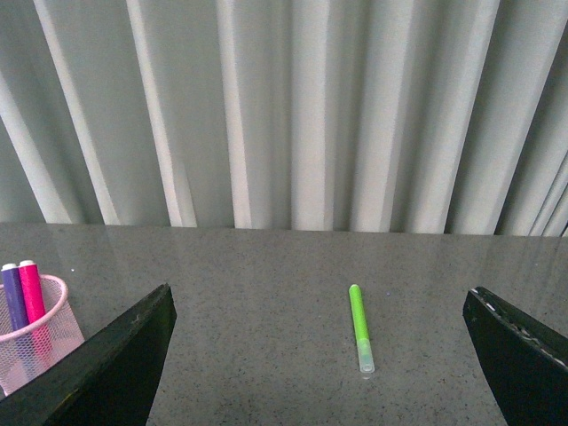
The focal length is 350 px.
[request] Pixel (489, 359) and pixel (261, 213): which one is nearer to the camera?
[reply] pixel (489, 359)
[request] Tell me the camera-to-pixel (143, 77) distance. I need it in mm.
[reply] 518
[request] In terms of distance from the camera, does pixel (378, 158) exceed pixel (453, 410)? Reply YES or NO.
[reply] YES
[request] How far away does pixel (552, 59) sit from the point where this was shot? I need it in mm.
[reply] 475
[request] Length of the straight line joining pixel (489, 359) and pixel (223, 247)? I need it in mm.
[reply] 543
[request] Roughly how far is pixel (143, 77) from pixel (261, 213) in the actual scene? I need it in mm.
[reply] 294
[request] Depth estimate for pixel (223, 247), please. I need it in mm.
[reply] 607
